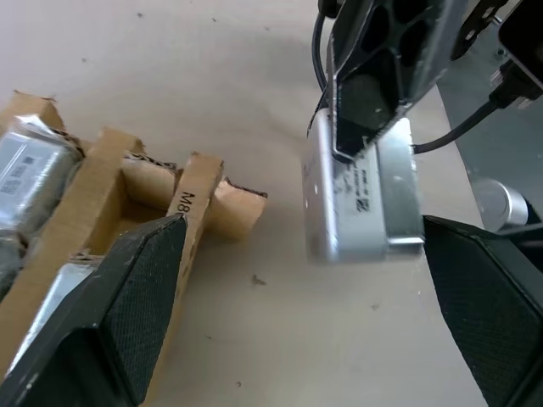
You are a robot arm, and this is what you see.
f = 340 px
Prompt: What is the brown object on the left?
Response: It is an open, torn cardboard box.

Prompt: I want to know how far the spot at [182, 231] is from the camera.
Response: 4.1 inches

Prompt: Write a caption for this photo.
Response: A silver metallic block hangs above a pale work surface beside a torn cardboard box.

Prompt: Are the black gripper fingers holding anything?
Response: No, the silver block is between the black fingers in the view, but it appears to be held by another black device above it.

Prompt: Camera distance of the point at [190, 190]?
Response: 6.3 inches

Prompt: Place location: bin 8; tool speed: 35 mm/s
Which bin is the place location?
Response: The place location is bin 8.

